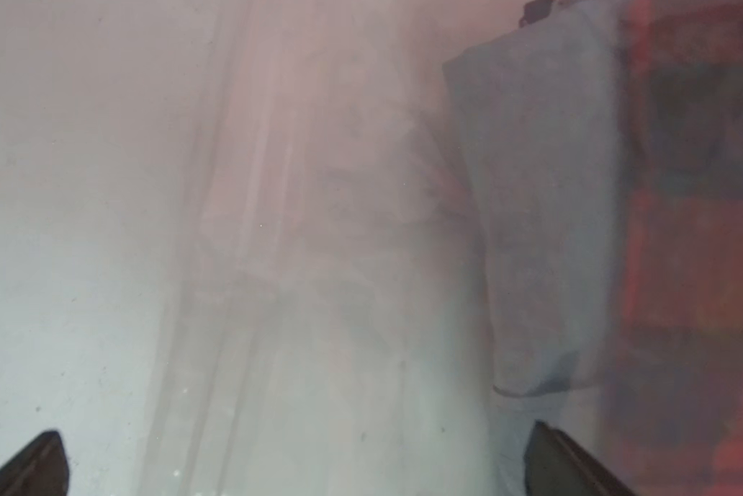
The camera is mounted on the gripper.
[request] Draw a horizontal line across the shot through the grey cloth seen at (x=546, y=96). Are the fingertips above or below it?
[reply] Below
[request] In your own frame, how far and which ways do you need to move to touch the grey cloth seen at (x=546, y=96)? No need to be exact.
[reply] Right: 8 centimeters, up: 4 centimeters, forward: 10 centimeters
